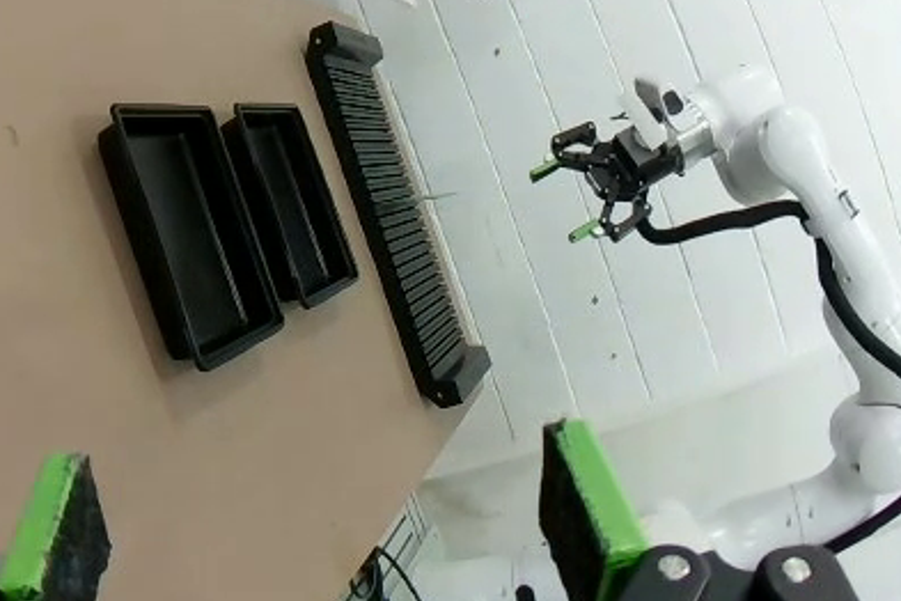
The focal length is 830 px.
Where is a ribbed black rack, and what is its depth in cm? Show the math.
Position in the image: (450, 365)
Opposite edges: (332, 24), (462, 399)
Apparent span = √((462 - 332)² + (399 - 24)²) = 397 px
Real span ≈ 47.7 cm
Depth = focal length × real span / apparent span = 830 × 47.7 / 397 = 99.7 cm
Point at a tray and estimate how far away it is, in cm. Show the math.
Position in the image: (179, 205)
Opposite edges: (146, 105), (233, 357)
Apparent span = √((233 - 146)² + (357 - 105)²) = 267 px
Real span ≈ 19.1 cm
Depth = focal length × real span / apparent span = 830 × 19.1 / 267 = 59.4 cm
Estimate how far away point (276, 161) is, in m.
0.797
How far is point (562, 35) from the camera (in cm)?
206.3
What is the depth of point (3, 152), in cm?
46.8
